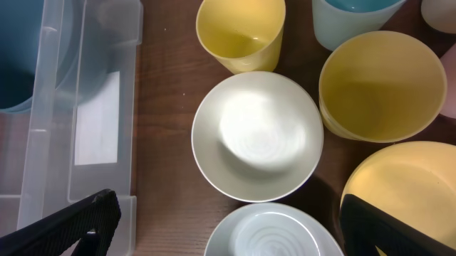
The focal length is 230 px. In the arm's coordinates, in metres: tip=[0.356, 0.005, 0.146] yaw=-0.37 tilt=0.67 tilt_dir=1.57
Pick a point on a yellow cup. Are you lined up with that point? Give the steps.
Yellow cup: pixel (239, 24)
Where the gripper would land if it went straight down: (263, 188)
Offset right in the image: about -0.021 m
Offset up in the image: about 0.169 m
Image right, in the arm's axes = (cos(yaw), sin(yaw)) = (cos(-0.37), sin(-0.37)) = (0.932, -0.362)
Image up, in the arm's axes = (-sin(yaw), cos(yaw)) = (0.362, 0.932)
Move = offset right * image right + offset up * image up = -0.021 * (0.932, -0.362) + 0.169 * (0.362, 0.932) = (0.042, 0.165) m
Goal = tip + move = (0.356, 0.005) + (0.042, 0.165) = (0.398, 0.170) m
Length of the move = sqrt(0.042^2 + 0.165^2) = 0.170 m
Lined up (within 0.02 m)? 0.170 >= 0.02, so no
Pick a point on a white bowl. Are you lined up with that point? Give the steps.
White bowl: pixel (257, 130)
Where the gripper would land if it went straight down: (263, 188)
Offset right in the image: about -0.008 m
Offset up in the image: about 0.060 m
Image right, in the arm's axes = (cos(yaw), sin(yaw)) = (cos(-0.37), sin(-0.37)) = (0.932, -0.362)
Image up, in the arm's axes = (-sin(yaw), cos(yaw)) = (0.362, 0.932)
Move = offset right * image right + offset up * image up = -0.008 * (0.932, -0.362) + 0.060 * (0.362, 0.932) = (0.014, 0.059) m
Goal = tip + move = (0.356, 0.005) + (0.014, 0.059) = (0.370, 0.064) m
Length of the move = sqrt(0.014^2 + 0.059^2) = 0.061 m
Lined up (within 0.02 m)? 0.061 >= 0.02, so no
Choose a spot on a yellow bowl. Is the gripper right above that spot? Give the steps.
Yellow bowl: pixel (402, 180)
Where the gripper would land if it went straight down: (263, 188)
Offset right in the image: about 0.123 m
Offset up in the image: about 0.009 m
Image right, in the arm's axes = (cos(yaw), sin(yaw)) = (cos(-0.37), sin(-0.37)) = (0.932, -0.362)
Image up, in the arm's axes = (-sin(yaw), cos(yaw)) = (0.362, 0.932)
Move = offset right * image right + offset up * image up = 0.123 * (0.932, -0.362) + 0.009 * (0.362, 0.932) = (0.118, -0.036) m
Goal = tip + move = (0.356, 0.005) + (0.118, -0.036) = (0.474, -0.031) m
Length of the move = sqrt(0.118^2 + (-0.036)^2) = 0.123 m
Lined up (within 0.02 m)? 0.123 >= 0.02, so no
